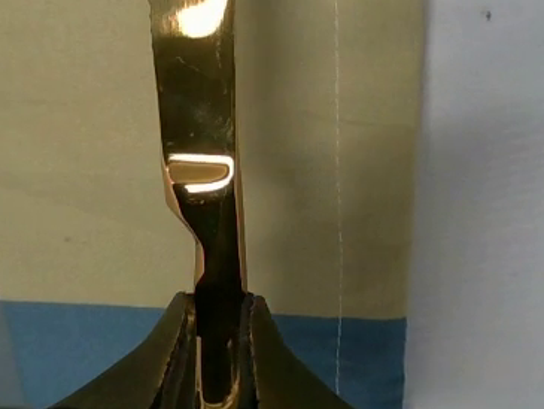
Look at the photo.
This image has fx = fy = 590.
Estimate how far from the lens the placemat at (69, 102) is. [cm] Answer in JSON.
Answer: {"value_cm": 18.0}
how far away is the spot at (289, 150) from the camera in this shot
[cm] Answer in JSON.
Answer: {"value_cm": 17.3}
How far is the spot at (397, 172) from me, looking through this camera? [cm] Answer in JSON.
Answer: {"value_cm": 17.0}
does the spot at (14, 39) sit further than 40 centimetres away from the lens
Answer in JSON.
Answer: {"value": false}
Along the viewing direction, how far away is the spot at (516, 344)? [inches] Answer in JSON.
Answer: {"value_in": 7.3}
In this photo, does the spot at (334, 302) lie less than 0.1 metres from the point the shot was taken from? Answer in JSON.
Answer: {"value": false}
